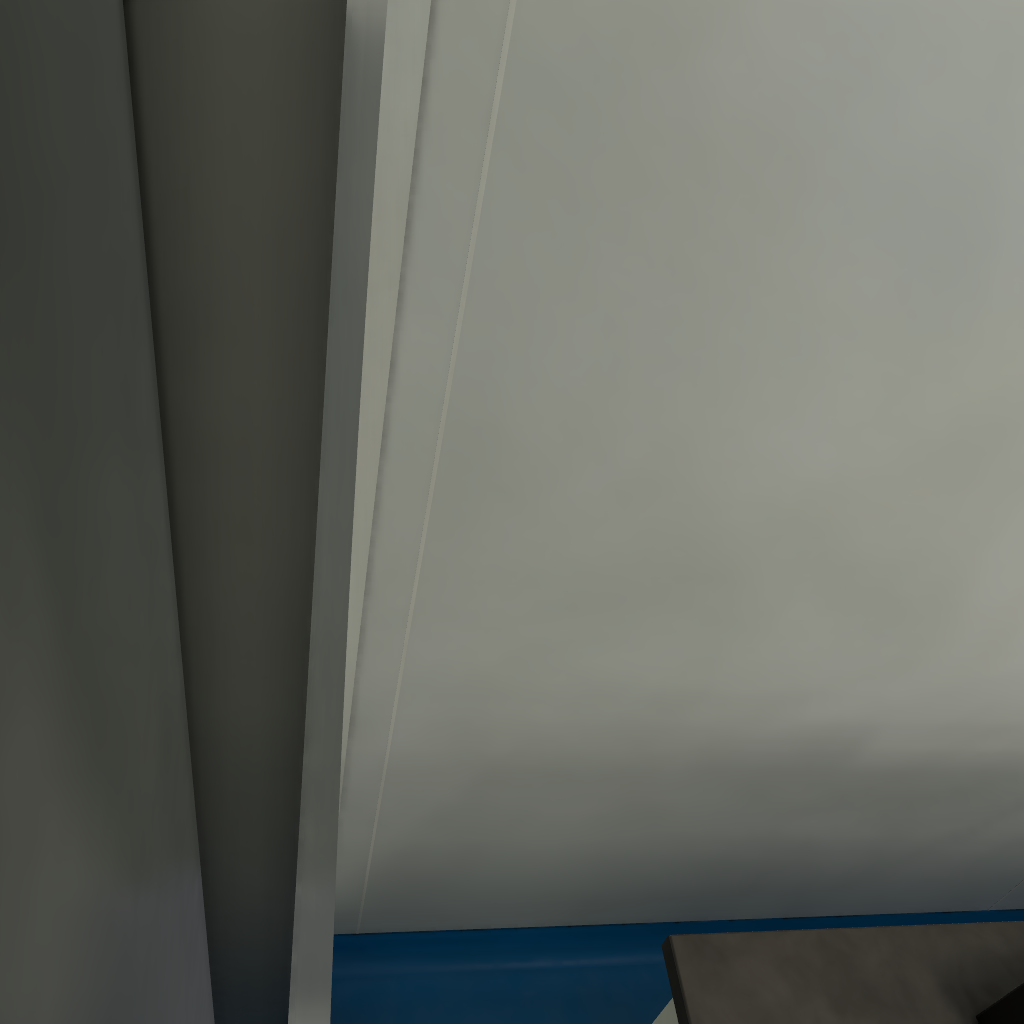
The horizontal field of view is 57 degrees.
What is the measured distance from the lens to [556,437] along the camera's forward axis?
819 mm

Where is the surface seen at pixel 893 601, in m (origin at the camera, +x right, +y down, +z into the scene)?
(0.425, 0.100, 1.038)

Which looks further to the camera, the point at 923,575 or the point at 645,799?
the point at 645,799

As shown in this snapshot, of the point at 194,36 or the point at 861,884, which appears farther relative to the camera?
the point at 861,884

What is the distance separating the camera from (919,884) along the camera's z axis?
1.601 m

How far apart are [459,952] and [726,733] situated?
0.681 metres

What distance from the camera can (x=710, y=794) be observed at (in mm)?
1298

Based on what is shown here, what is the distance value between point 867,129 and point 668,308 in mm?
186

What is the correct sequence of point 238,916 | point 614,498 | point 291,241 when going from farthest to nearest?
point 238,916 → point 614,498 → point 291,241

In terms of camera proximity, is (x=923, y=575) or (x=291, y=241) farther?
(x=923, y=575)

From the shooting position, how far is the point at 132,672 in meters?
0.542

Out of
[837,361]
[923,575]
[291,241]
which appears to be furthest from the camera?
[923,575]

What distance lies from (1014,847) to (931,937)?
81.6 centimetres

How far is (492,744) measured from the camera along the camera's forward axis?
45.20 inches

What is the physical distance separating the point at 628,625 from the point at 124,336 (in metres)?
0.668

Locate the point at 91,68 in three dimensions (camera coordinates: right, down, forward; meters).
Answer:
(-0.171, -0.180, 0.379)

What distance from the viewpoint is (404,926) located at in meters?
1.486

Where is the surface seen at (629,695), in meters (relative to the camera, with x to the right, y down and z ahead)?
(0.140, 0.218, 1.108)

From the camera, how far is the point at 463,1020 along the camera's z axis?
1489mm

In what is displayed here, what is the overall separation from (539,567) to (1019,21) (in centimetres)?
58.3

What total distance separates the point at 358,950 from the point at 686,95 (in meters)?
1.379

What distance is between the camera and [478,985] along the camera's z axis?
1.532 meters

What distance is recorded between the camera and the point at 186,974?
91.3cm
